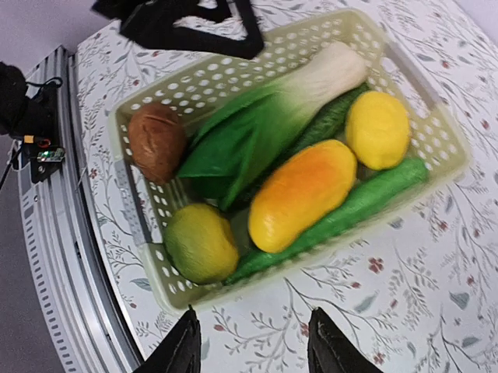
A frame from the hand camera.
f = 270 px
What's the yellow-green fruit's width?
0.055 meters
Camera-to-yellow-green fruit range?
0.202 meters
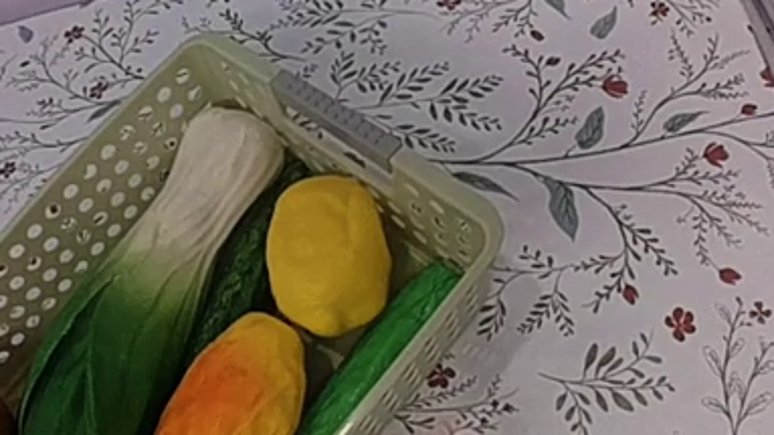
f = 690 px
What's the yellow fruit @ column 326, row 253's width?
0.057 meters
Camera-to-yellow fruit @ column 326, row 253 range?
0.314 meters
